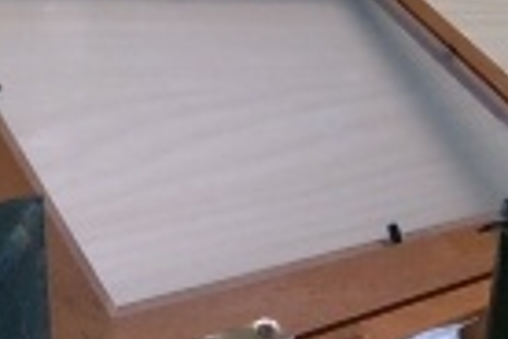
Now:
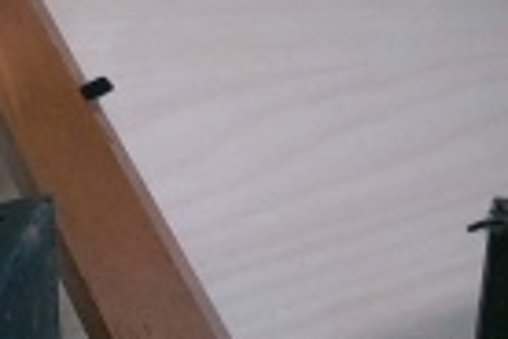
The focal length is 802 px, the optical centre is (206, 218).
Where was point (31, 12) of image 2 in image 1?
out of view
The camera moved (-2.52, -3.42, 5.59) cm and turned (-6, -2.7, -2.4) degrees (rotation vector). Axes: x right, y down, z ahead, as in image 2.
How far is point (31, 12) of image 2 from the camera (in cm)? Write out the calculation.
Same point in image 1: out of view, so can't triangulate
Depth ≈ 16.7 cm
